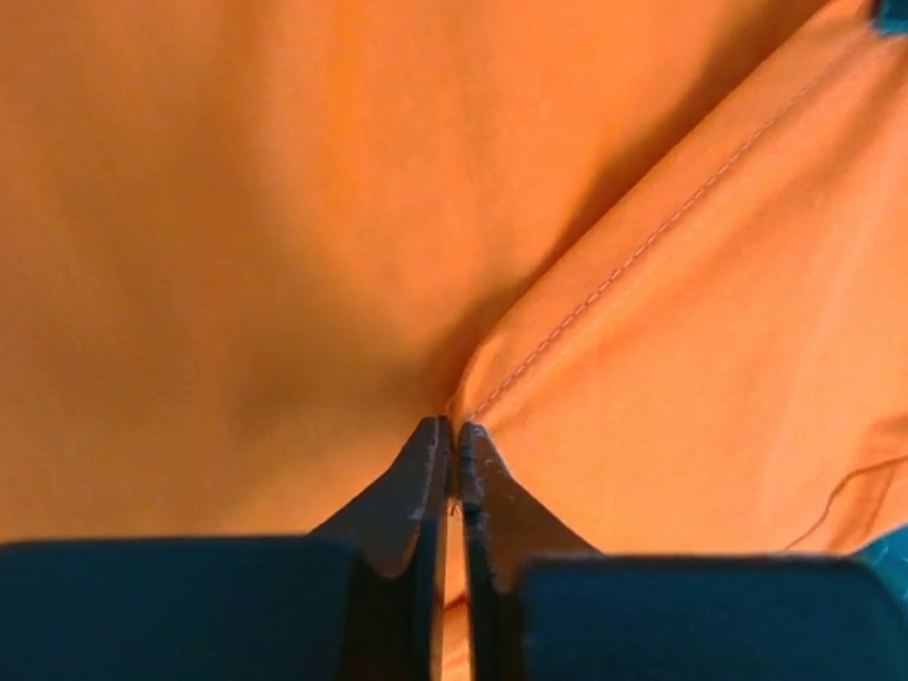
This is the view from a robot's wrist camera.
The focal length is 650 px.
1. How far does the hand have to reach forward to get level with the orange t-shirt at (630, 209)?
4.8 cm.
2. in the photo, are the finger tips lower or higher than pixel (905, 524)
Higher.
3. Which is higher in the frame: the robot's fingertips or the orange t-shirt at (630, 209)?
The orange t-shirt at (630, 209).
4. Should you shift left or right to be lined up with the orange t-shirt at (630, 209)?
Right.
